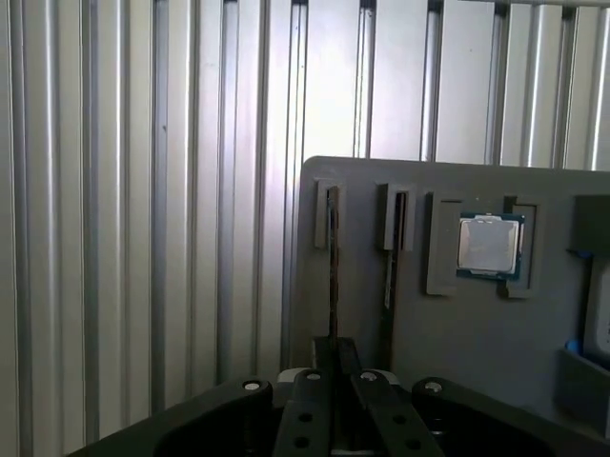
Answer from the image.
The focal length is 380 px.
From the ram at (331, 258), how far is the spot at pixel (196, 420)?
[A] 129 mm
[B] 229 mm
[A]
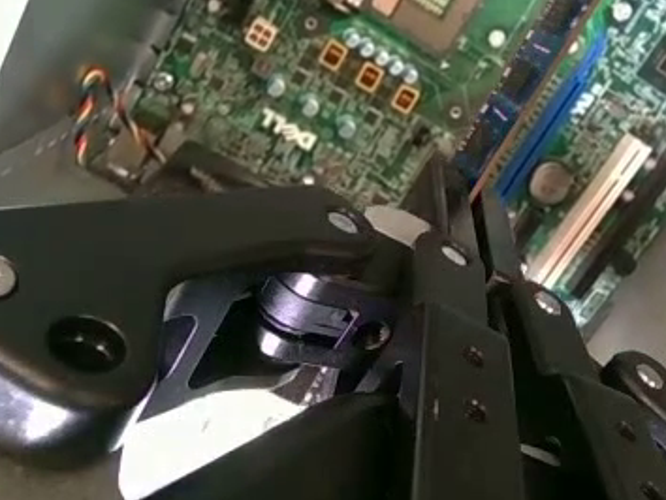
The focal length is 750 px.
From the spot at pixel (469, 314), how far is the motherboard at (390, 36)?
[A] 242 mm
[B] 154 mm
[A]
